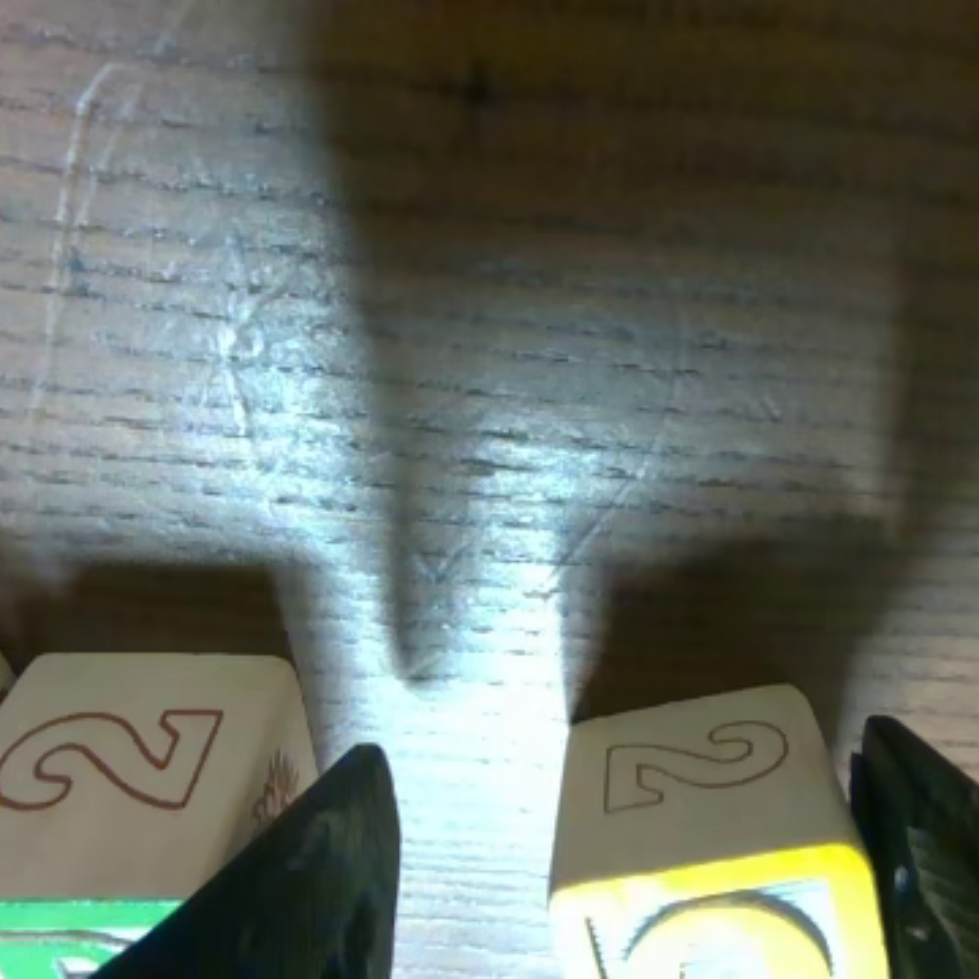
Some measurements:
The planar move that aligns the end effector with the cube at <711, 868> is 0.011 meters to the right and 0.000 meters down.
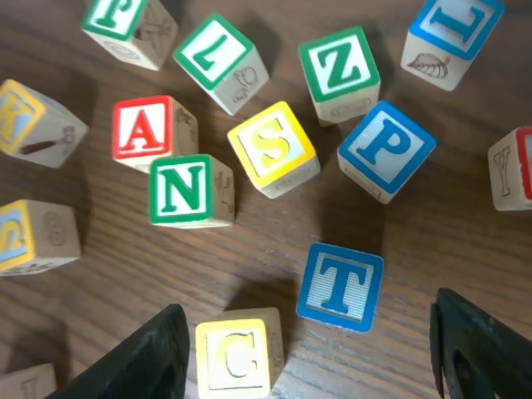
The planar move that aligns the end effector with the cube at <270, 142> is 0.013 meters to the left and 0.029 meters up.
